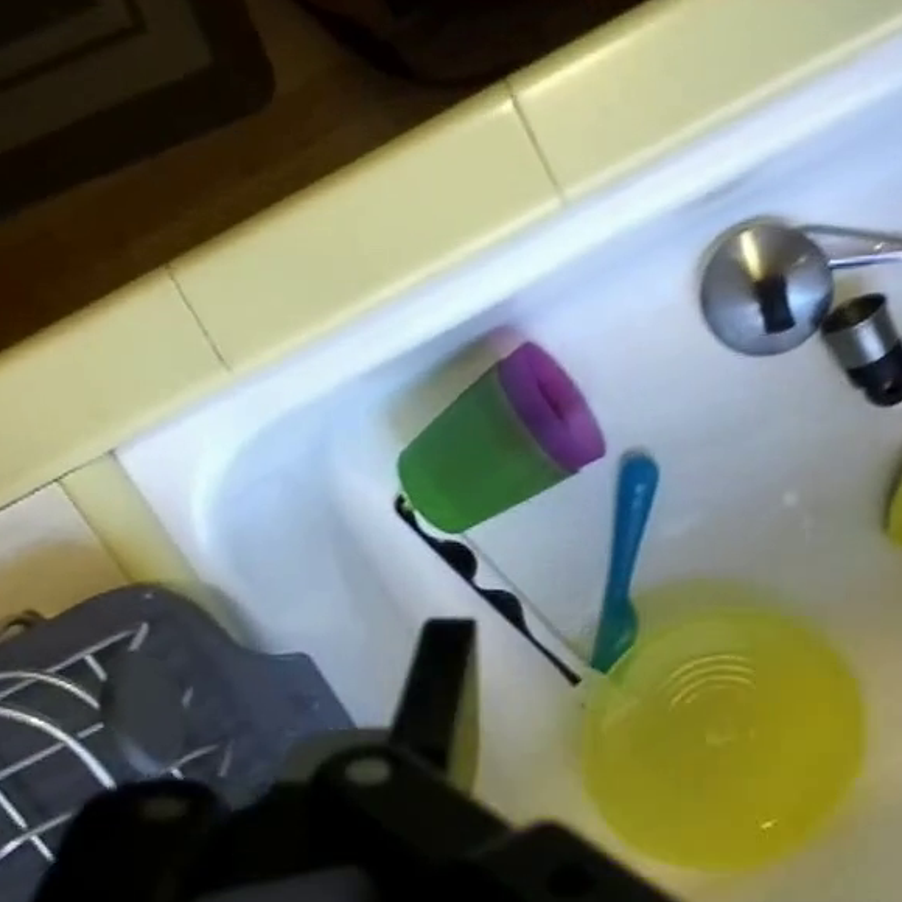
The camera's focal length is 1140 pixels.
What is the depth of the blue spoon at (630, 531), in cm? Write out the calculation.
True size ≈ 14.2 cm
Endpoints: (610, 669), (642, 453)
Size in the image = √((642 − 610)² + (669 − 453)²) = 218 px
Depth = focal length × true size ÷ size in the image = 1140 × 14.2 ÷ 218 = 74.3 cm
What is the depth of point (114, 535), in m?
0.514
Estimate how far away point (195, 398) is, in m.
0.484
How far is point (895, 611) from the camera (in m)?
0.723
